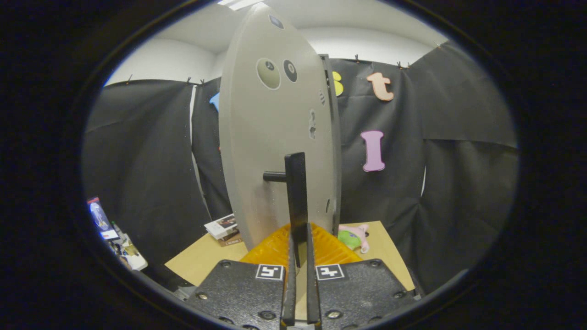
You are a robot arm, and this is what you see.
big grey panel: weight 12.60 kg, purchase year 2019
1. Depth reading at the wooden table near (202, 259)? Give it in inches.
approximately 20.7 inches
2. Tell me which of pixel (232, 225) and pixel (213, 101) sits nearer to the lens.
pixel (232, 225)
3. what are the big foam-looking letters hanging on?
the black curtain
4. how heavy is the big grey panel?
the big grey panel weighs 12.60 kg.
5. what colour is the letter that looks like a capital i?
it's a pinkish purple.
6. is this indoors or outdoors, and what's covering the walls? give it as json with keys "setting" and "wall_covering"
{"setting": "indoors", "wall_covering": "black cloth"}
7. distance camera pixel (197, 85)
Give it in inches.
approximately 38.7 inches
